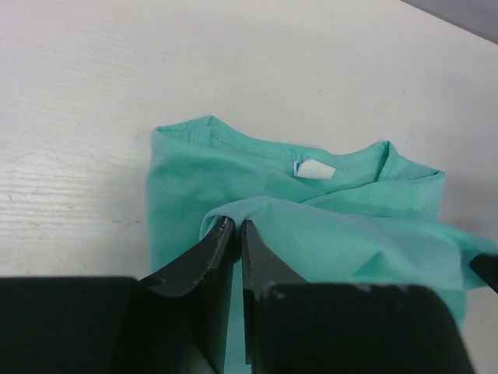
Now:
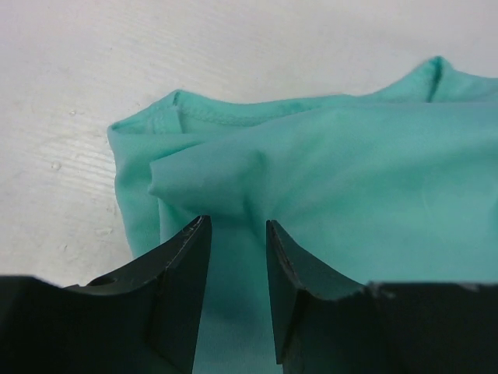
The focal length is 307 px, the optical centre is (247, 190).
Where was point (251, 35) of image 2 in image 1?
[98, 72]
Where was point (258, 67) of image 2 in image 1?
[110, 100]
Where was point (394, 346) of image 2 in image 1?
on the gripper
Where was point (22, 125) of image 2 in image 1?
out of view
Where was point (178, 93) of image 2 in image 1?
moved
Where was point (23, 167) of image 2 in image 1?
out of view
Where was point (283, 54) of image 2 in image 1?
[132, 86]
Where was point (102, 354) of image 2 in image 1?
on the gripper
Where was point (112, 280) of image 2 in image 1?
on the gripper
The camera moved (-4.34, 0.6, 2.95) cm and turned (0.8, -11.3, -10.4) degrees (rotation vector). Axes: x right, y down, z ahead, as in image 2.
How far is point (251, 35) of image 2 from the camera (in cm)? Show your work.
Same point in image 1: (98, 72)
Lens distortion: small
With the camera's turn undone = (98, 72) rotated by (-0.8, 11.3, 10.4) degrees = (188, 66)
Disparity in x = 188 - 251 = -63 px
Pixels from centre = 188 - 247 = -59 px
Depth = (focal length · move right - pixels from centre · move ahead) / disparity = (307 · (-4.34) - (-59) · 2.95) / (-63) = (-1332.38 - (-174.05)) / (-63) = -1158.33 / (-63) = 18.4 cm
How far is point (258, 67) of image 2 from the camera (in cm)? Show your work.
Same point in image 1: (110, 100)
Lens distortion: small
With the camera's turn undone = (110, 100) rotated by (-0.8, 11.3, 10.4) degrees = (194, 93)
Disparity in x = 194 - 258 = -64 px
Pixels from centre = 194 - 247 = -53 px
Depth = (focal length · move right - pixels from centre · move ahead) / disparity = (307 · (-4.34) - (-53) · 2.95) / (-64) = (-1332.38 - (-156.35)) / (-64) = -1176.03 / (-64) = 18.4 cm
